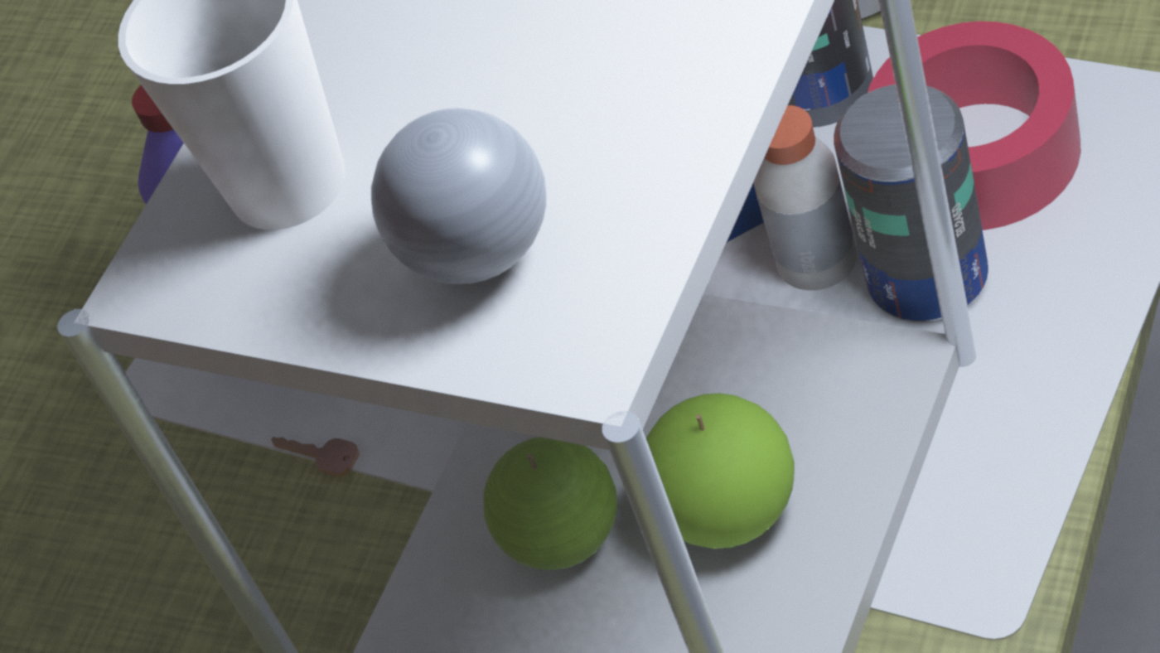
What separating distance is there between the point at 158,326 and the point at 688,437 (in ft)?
1.028

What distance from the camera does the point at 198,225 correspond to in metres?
1.009

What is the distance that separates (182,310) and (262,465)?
396 mm

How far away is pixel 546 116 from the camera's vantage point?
100.1cm

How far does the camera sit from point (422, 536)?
1.286 meters

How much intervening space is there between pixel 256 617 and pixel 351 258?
244 mm

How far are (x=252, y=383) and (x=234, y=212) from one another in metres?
0.406

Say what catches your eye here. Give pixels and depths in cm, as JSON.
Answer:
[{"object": "key", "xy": [325, 455], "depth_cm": 135.4}, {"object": "cup", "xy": [243, 105], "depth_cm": 93.2}]

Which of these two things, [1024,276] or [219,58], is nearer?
[219,58]

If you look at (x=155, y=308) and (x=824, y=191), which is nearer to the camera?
(x=155, y=308)

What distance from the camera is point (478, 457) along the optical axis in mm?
1310

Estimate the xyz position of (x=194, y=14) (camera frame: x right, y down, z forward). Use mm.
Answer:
(-152, -123, 974)

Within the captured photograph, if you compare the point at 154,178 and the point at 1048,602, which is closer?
the point at 1048,602

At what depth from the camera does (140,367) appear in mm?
1433

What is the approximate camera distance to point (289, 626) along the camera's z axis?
129.5 cm

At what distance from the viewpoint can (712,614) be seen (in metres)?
1.214

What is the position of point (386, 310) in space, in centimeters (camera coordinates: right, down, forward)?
(-7.5, -0.6, 95.6)

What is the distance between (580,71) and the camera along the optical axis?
3.322 feet
